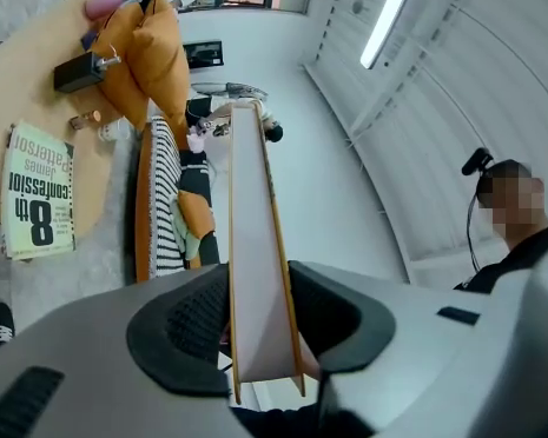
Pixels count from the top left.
Would point x=361, y=176 be farther from the viewpoint than point x=279, y=271?
A. Yes B. No
Answer:
A
Please report the distance between the lens and point x=299, y=98.
A. 4.0 ft B. 18.2 ft C. 1.9 ft D. 8.6 ft
Answer:
D
Report the depth value at point x=335, y=233.
A. 6.7 ft B. 3.2 ft
Answer:
A
Compute the norm of the vector from point x=299, y=98 to point x=360, y=172.
A. 5.4 ft B. 9.7 ft
Answer:
A
How far from the camera would you say point x=301, y=51 is?
A. 3.0 ft B. 13.6 ft C. 8.2 ft D. 5.0 ft
Answer:
C
Depth reading at point x=360, y=172?
A. 3.7 ft B. 7.8 ft
Answer:
B
Depth of point x=106, y=157 from the viewer?
A. 0.8 ft B. 4.4 ft C. 1.4 ft D. 2.5 ft
Answer:
C
How far apart are point x=301, y=51 and point x=361, y=176 in real space, point to point?
A. 34.9 ft B. 17.6 ft C. 8.9 ft D. 4.5 ft
Answer:
C
